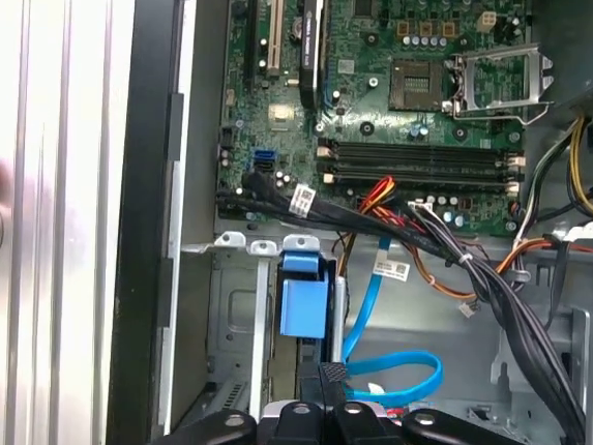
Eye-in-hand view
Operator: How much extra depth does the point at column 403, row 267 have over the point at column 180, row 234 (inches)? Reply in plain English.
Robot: With the point at column 180, row 234 set to zero depth, the point at column 403, row 267 sits at 3.9 inches.
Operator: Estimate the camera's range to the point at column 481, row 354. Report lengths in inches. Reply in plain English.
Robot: Seen from the camera, the point at column 481, row 354 lies at a depth of 13.5 inches.
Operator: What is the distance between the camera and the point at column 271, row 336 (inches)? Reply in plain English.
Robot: Judging by eye, the point at column 271, row 336 is 7.9 inches from the camera.
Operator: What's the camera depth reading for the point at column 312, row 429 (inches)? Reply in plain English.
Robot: The range from the camera to the point at column 312, row 429 is 4.0 inches.
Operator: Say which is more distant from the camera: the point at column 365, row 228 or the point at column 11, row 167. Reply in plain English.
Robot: In this photo, of the point at column 365, row 228 and the point at column 11, row 167, the more distant one is the point at column 11, row 167.
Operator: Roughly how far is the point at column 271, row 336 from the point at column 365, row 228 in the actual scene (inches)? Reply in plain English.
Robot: The 3D distance between the point at column 271, row 336 and the point at column 365, row 228 comes to 4.1 inches.
